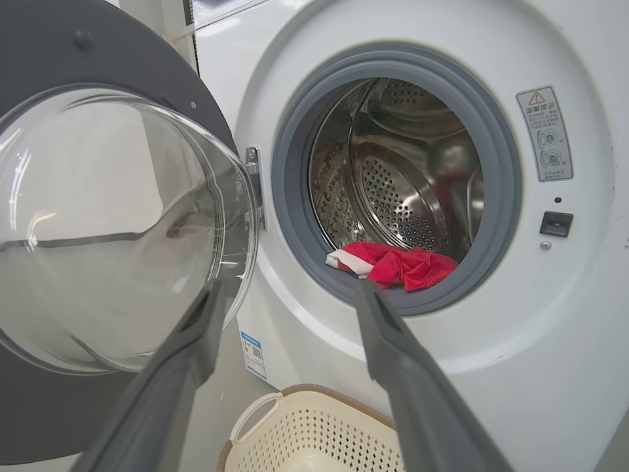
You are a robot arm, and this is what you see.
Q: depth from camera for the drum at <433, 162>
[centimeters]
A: It's 73 cm away.
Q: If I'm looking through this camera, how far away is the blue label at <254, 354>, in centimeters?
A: The camera is 69 cm from the blue label at <254, 354>.
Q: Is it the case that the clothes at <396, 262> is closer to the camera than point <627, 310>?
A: No.
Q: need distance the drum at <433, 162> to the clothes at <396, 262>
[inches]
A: It comes to 13 in.
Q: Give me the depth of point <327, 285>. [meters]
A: It's about 0.52 m away.
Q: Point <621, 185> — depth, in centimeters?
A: Maybe 27 cm.
